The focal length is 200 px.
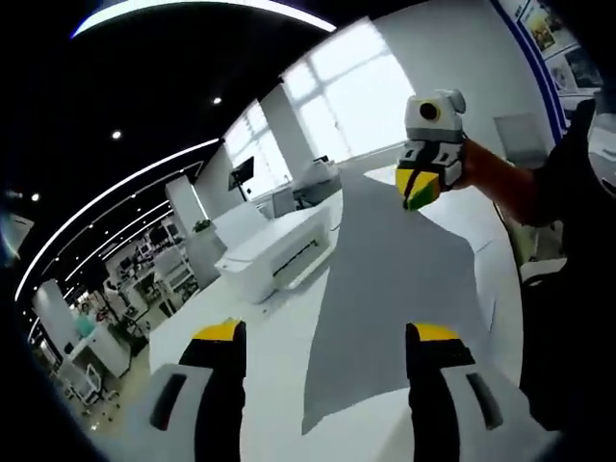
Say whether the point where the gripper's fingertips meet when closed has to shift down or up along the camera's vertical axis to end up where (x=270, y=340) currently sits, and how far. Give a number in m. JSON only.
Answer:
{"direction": "down", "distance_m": 0.205}

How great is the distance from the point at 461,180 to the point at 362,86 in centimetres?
253.1

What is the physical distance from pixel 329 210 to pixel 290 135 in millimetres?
2762

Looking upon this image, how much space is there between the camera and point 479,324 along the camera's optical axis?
22.3 cm

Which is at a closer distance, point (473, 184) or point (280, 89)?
point (473, 184)

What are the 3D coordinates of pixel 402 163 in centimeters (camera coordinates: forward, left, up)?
(20.8, -9.1, 7.6)

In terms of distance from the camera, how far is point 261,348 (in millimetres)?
393

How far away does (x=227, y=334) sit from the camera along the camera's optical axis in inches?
3.32

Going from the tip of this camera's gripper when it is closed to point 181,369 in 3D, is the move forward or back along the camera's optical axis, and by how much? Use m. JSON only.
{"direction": "back", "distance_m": 0.076}

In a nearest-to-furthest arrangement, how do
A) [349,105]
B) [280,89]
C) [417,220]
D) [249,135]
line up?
[417,220]
[349,105]
[280,89]
[249,135]

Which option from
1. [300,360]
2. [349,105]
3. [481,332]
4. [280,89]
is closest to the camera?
[481,332]

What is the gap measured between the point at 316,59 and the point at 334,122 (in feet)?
3.435

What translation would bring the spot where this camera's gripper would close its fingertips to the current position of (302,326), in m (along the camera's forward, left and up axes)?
(0.297, 0.041, -0.167)

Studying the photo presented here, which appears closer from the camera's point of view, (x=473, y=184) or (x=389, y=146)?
(x=473, y=184)

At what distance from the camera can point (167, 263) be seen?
234.3 centimetres

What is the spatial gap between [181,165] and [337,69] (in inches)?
176.81

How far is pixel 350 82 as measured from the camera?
2.097 metres

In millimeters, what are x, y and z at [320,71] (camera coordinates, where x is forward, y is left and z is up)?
(2198, 27, 2214)

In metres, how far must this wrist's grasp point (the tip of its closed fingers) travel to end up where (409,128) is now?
0.243

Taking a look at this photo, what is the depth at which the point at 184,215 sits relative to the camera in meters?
4.556

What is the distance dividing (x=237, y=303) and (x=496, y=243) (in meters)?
0.799

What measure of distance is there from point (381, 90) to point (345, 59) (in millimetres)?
682

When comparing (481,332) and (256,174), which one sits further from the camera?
(256,174)

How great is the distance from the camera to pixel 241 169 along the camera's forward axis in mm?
2725

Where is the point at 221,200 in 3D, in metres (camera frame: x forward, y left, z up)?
(5.395, 2.932, 0.869)

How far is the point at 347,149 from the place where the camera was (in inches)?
104.72

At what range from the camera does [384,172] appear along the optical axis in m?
1.678
